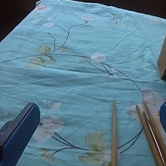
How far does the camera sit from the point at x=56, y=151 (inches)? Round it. Approximately 7in.
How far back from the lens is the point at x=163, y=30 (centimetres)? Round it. The camera is 46cm from the point at x=163, y=30.
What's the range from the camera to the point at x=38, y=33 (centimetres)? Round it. It's about 37cm away.
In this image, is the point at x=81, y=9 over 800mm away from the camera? No.
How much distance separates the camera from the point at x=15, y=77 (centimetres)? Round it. Its depth is about 26cm.
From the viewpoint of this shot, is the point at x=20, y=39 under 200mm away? No.
